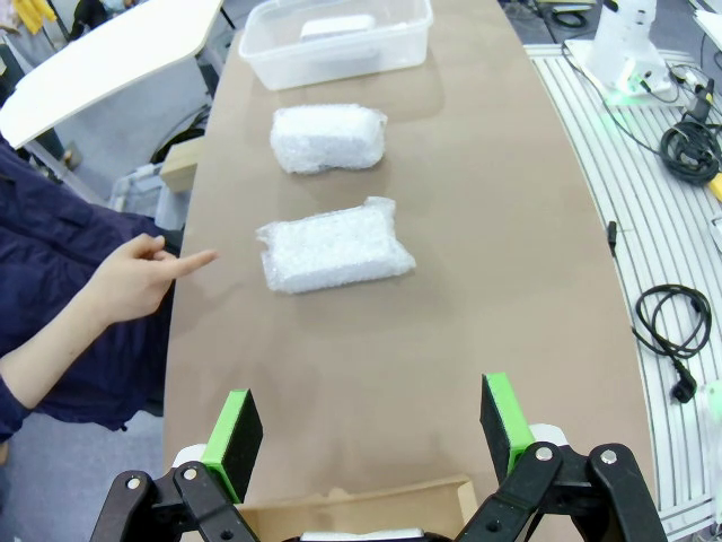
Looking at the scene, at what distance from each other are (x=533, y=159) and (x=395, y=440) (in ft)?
1.372

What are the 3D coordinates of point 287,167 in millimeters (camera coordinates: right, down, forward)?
(-111, -155, 558)

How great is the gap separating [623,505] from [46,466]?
2.296 metres

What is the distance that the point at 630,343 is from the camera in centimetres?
41.5

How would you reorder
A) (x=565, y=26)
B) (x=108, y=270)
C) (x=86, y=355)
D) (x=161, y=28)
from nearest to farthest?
(x=108, y=270) → (x=86, y=355) → (x=161, y=28) → (x=565, y=26)

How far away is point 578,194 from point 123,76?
3.584ft

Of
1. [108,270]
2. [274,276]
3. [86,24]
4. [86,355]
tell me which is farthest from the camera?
[86,24]

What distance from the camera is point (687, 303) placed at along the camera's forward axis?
0.537 metres

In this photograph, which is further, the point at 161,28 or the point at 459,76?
the point at 161,28

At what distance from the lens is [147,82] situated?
2.401m

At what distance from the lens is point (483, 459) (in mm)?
399

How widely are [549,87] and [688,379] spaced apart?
64.7 cm

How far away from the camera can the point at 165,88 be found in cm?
231.1

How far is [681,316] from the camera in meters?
0.531

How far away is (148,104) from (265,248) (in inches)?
95.56

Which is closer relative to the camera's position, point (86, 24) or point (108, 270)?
point (108, 270)

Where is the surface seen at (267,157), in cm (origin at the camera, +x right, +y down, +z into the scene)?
(-15.4, -18.9, 61.7)

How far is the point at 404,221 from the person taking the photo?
0.530m

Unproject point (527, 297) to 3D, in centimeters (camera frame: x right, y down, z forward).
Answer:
(19.2, 2.4, 46.2)

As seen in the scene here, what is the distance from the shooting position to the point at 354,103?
2.082 ft

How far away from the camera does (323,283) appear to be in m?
0.488

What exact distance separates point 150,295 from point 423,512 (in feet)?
1.241

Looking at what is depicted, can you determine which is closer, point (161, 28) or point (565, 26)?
point (161, 28)
